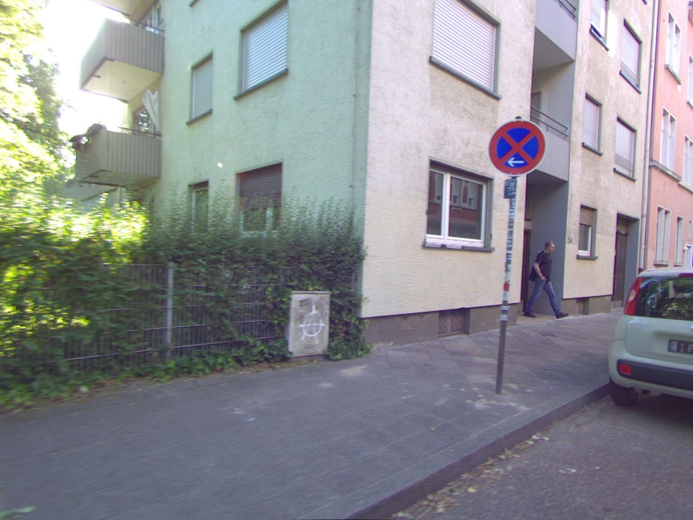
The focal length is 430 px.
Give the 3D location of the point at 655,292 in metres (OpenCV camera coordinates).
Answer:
(3.14, 0.31, 4.32)

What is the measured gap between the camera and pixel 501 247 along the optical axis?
332 inches

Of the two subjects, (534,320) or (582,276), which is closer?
(534,320)

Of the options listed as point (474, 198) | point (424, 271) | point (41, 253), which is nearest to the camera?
point (41, 253)

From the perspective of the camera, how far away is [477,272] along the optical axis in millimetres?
7873

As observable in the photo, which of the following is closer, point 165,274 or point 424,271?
point 165,274

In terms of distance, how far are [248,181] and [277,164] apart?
1.03 m

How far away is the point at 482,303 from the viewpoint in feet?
26.7

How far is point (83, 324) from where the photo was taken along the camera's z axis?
378cm

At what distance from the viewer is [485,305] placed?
8.26 metres

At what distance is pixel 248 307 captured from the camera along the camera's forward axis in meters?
5.01

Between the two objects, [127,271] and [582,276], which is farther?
[582,276]

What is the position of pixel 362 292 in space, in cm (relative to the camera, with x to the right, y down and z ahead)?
(22, 43, 588)

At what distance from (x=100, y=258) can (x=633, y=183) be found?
15993 mm

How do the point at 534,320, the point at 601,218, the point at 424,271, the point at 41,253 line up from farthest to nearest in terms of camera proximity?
1. the point at 601,218
2. the point at 534,320
3. the point at 424,271
4. the point at 41,253

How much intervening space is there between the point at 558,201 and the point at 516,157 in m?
6.91

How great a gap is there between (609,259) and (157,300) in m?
13.3

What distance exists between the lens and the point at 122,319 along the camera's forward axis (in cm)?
407

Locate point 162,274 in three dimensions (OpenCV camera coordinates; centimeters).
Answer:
(-182, 14, 422)

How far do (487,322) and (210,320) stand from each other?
18.6ft

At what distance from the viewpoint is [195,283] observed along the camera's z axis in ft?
15.0

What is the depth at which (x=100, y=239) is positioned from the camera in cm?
403

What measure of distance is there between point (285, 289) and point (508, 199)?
5464 millimetres
